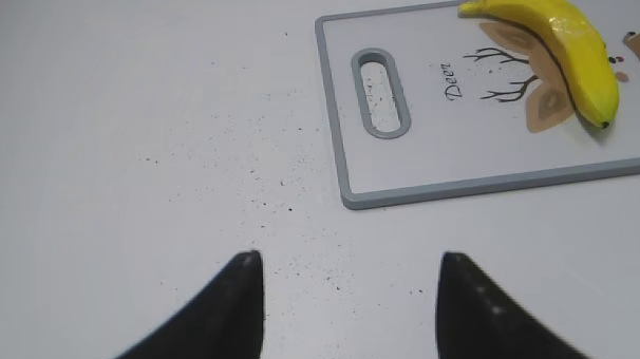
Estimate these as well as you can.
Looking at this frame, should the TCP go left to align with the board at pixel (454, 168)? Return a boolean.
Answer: False
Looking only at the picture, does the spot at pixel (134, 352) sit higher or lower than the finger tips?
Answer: Lower
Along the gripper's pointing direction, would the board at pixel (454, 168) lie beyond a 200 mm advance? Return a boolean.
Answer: True
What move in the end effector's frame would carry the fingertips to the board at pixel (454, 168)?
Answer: Right: 84 mm, down: 79 mm, forward: 273 mm
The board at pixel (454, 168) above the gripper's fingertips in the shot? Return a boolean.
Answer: True
